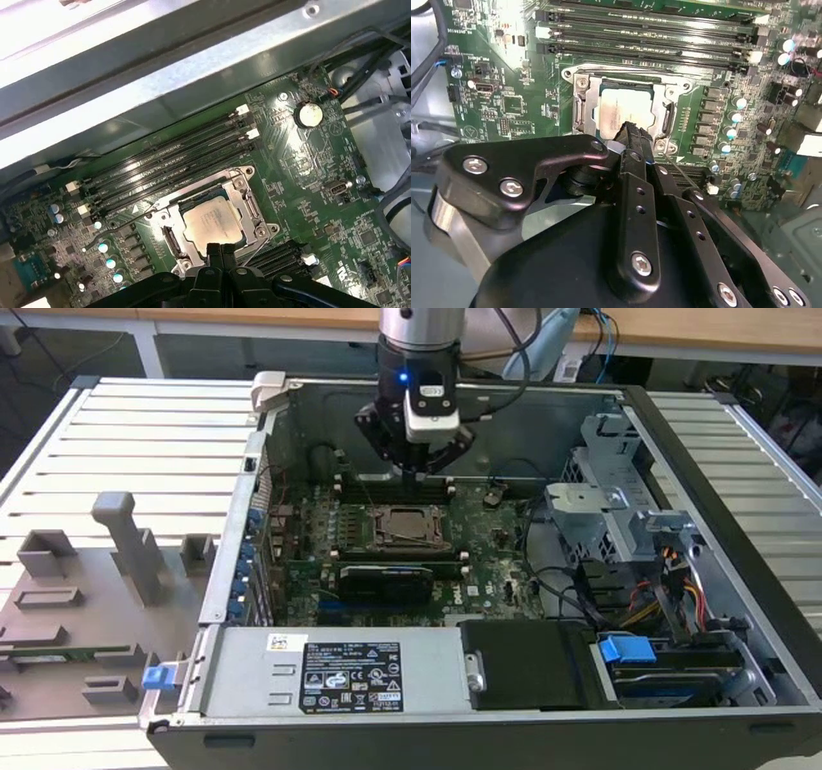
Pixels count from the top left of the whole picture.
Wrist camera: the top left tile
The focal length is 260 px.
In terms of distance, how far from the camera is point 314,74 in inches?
8.57

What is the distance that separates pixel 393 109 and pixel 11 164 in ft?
0.941

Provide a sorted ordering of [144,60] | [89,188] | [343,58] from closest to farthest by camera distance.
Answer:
[144,60] → [89,188] → [343,58]

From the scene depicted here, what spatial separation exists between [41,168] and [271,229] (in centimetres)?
18.6

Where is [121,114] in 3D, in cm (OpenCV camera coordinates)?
(-2.3, -1.2, 7.0)

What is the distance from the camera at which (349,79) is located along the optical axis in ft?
0.759

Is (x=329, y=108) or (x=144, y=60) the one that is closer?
(x=144, y=60)

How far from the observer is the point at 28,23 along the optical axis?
0.227 meters

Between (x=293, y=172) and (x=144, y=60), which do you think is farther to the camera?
(x=293, y=172)

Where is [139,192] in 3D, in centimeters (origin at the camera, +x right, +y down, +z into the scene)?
(-5.5, 3.1, 21.7)

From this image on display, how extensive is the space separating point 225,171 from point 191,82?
153 mm

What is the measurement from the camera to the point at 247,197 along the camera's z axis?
0.216 metres

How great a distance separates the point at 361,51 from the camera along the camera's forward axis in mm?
232

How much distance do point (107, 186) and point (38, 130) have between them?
0.156 meters

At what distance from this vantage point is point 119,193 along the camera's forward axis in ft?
0.709

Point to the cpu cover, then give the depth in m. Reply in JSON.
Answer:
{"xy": [236, 181], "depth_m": 0.214}

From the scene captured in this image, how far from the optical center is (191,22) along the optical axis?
65 mm

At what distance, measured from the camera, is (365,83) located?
23.7cm
